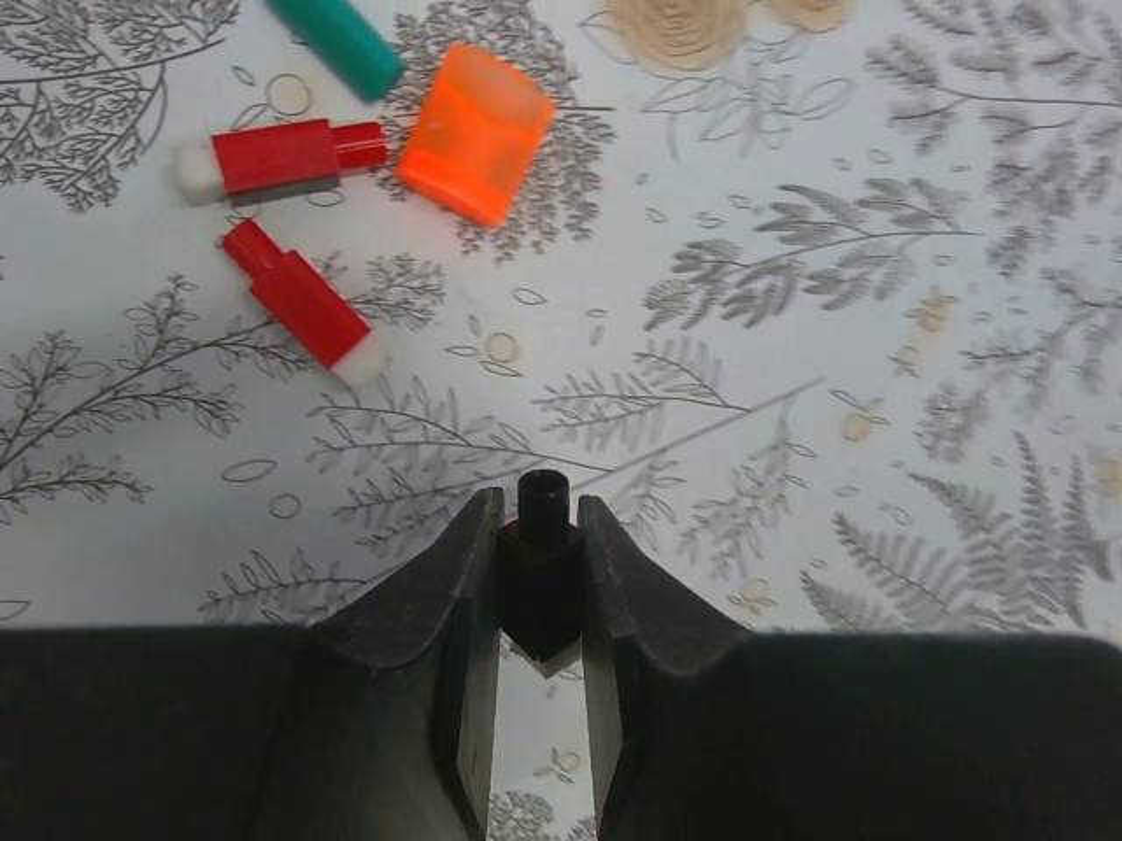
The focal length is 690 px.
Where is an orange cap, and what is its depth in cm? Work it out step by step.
Position in the image: (484, 118)
Edges: (443, 204), (509, 64)
Size in pixels = √((509 - 443)² + (204 - 64)²) = 155 px
Real size ≈ 3.3 cm
Depth = focal length · real size / size in pixels = 690 · 3.3 / 155 = 14.7 cm
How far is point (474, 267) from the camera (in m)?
0.164
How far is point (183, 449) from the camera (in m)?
0.149
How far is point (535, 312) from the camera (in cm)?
16.9
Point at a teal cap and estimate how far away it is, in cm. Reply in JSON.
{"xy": [333, 27], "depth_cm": 14.2}
